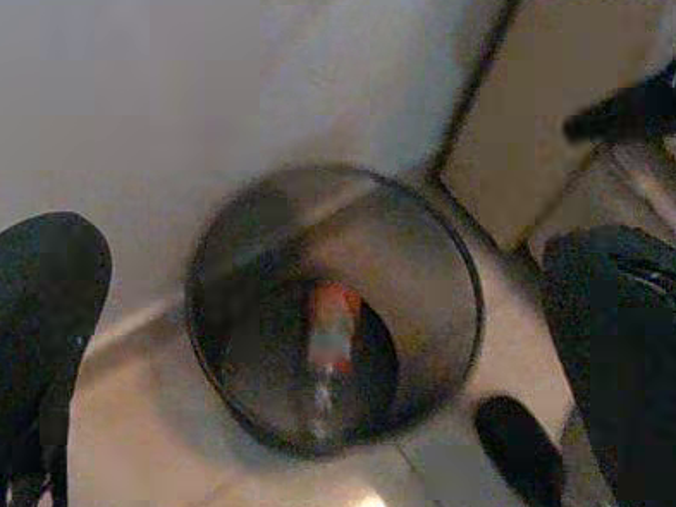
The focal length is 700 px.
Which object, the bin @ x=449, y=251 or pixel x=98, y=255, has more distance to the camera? the bin @ x=449, y=251
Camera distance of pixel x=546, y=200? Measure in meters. 0.762 m
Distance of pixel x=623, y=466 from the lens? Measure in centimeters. 8.5 cm
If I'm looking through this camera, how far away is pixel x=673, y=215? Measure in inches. 25.2 in
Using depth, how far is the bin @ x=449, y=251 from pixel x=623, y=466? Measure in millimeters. 568 mm
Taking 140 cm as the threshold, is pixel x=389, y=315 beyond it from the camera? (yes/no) no
